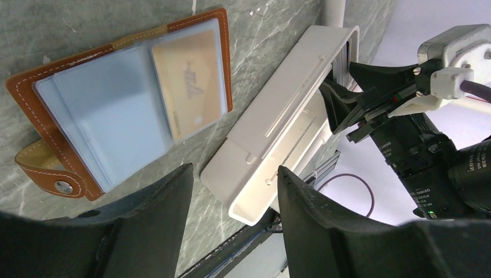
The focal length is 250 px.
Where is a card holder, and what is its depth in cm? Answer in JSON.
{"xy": [105, 105], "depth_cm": 15.9}
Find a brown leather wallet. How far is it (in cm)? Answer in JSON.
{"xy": [50, 153], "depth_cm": 15.4}
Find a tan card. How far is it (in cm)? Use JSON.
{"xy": [184, 56], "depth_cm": 19.0}
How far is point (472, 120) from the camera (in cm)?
59.2
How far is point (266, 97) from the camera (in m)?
0.300
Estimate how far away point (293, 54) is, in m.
0.315
